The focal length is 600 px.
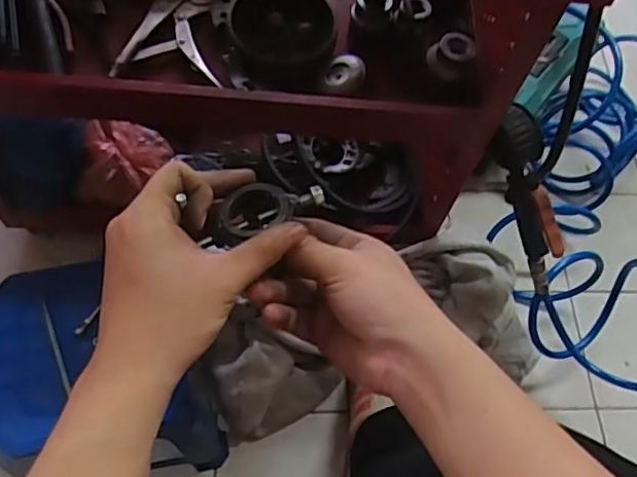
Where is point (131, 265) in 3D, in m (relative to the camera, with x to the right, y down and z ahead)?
(-0.104, 0.015, 0.336)

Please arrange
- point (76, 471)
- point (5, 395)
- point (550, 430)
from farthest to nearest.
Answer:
point (5, 395), point (550, 430), point (76, 471)

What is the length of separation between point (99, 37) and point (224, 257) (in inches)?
20.98

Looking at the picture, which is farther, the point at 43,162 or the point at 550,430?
the point at 43,162

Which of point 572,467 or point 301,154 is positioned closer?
point 572,467

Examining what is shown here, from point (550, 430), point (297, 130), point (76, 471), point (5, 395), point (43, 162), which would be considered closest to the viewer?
point (76, 471)

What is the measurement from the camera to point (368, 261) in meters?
0.376

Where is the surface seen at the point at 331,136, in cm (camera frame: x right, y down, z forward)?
(2.3, -17.3, 101.7)

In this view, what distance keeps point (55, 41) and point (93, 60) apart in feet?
0.157

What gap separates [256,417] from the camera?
875 millimetres

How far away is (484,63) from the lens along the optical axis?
2.548ft

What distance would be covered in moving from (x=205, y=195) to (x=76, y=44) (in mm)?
503

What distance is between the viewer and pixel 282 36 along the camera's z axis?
0.760m

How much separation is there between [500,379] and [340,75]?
0.478 meters

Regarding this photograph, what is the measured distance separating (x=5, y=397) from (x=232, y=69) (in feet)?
1.482

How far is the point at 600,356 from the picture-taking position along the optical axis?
1.049 meters

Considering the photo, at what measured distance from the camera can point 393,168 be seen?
3.363 ft

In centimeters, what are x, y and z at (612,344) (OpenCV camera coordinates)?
(50.3, 18.2, 103.2)

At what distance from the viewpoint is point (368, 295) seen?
35.7 cm

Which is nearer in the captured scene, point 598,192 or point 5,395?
point 5,395

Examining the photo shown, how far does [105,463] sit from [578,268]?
36.68 inches

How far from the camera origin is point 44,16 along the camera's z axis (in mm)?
732

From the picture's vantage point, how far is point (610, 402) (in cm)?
97.8
